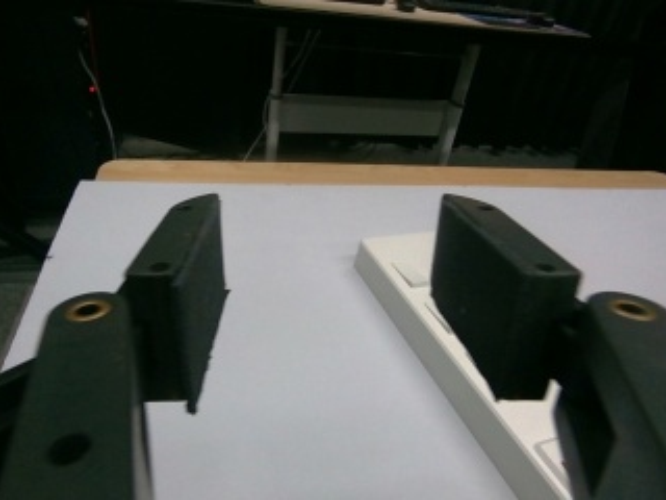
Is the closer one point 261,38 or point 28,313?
point 28,313

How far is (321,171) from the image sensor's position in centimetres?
55.8

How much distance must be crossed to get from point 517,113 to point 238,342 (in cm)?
272.5

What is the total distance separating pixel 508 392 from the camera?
0.292 ft

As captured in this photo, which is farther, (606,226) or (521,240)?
(606,226)

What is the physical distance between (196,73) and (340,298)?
6.340 ft

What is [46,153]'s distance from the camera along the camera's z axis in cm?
132.8

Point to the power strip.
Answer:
(419, 303)

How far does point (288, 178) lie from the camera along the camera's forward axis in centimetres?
52.9

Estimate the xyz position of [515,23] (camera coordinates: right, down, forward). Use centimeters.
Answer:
(56.8, -70.9, 145.9)

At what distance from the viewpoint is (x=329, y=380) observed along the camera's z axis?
26.5 cm

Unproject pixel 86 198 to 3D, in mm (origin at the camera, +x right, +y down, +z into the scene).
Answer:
(-225, -46, 394)

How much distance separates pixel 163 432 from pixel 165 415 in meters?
0.010

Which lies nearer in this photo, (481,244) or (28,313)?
(481,244)

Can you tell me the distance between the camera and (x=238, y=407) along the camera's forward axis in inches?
9.37

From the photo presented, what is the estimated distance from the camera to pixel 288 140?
2572 mm

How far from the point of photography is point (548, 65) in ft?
8.207

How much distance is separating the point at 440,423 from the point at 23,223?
1495mm
